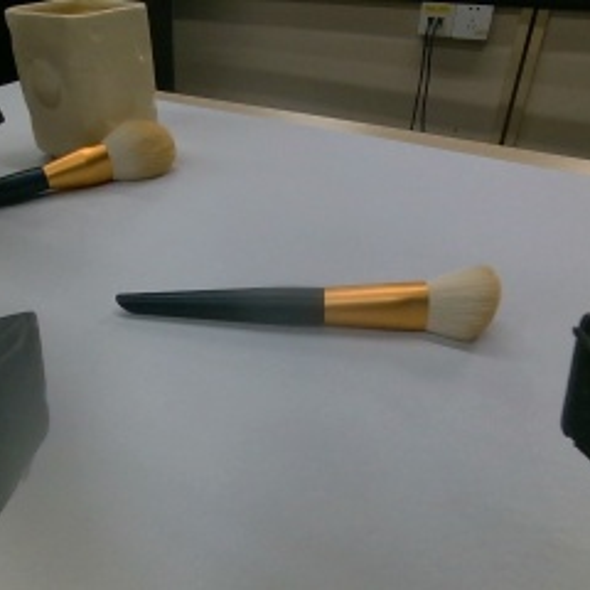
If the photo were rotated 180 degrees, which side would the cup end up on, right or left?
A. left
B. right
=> B.
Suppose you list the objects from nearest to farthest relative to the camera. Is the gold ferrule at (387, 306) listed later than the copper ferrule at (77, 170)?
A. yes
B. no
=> B.
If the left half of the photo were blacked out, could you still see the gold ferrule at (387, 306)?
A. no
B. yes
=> B.
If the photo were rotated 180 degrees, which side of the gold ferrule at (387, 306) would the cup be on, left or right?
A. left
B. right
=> B.
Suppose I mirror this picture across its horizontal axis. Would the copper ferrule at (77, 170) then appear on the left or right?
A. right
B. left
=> B.
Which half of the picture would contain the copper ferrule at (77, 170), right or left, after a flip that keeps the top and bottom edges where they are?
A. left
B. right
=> B.
